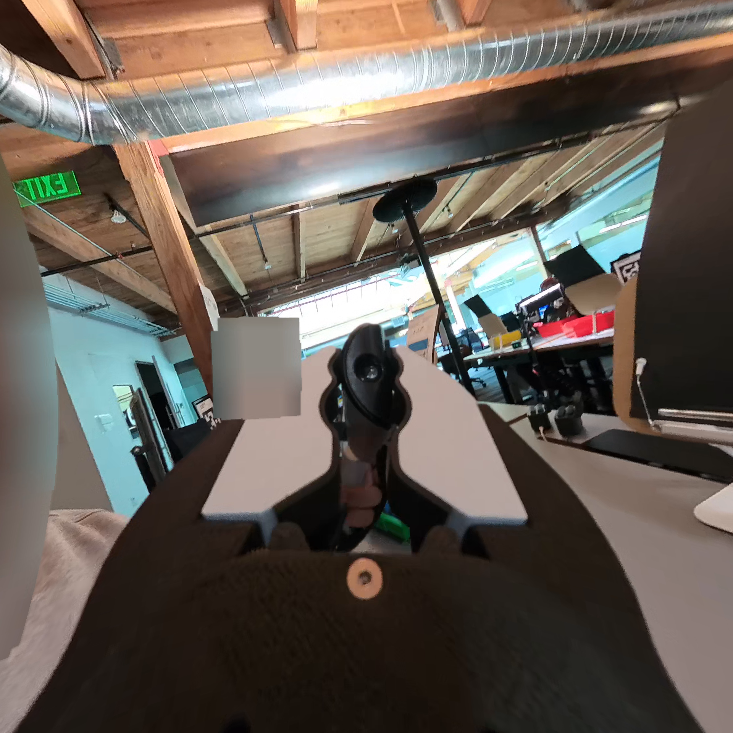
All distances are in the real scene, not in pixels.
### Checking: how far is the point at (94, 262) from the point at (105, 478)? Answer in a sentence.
From the point at (94, 262) to the point at (105, 478) it is 233 centimeters.

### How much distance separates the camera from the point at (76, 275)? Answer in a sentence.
The distance from the camera to the point at (76, 275) is 403 centimeters.

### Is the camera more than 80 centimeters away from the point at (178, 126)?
Yes.

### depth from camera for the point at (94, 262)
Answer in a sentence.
The point at (94, 262) lies at roughly 315 centimeters from the camera.

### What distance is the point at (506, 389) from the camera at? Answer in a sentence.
In camera coordinates, the point at (506, 389) has a depth of 351 centimeters.

